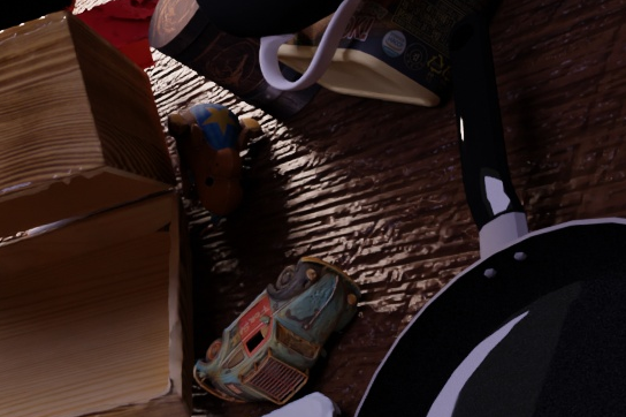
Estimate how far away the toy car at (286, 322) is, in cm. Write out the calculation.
Opposite edges: (343, 271), (223, 400)
Physical span ~ 9.9 cm
Apparent span = sqrt((343 - 223)**2 + (400 - 271)**2) = 176 px
Focal length ~ 1060 px
Depth = focal length * physical span / apparent span = 1060 * 9.9 / 176 = 59.6 cm
